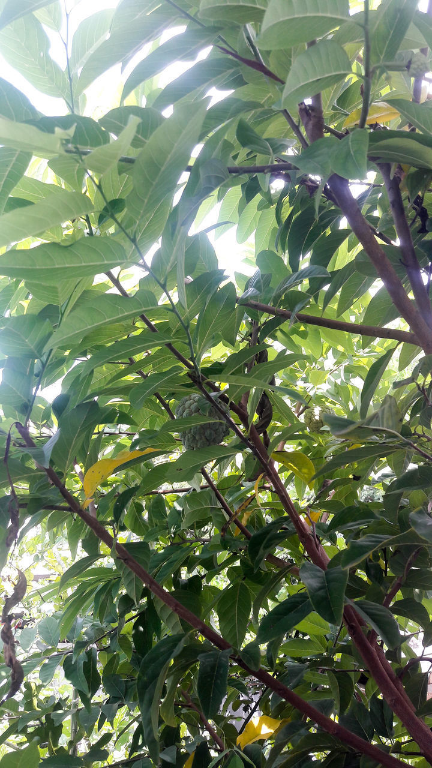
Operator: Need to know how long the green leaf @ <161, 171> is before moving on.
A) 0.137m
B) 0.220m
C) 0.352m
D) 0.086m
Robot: A) 0.137m
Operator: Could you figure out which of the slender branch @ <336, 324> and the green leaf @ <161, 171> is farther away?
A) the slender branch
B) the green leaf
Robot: A) the slender branch
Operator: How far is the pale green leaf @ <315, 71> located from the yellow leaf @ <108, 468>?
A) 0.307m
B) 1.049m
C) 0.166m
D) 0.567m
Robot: D) 0.567m
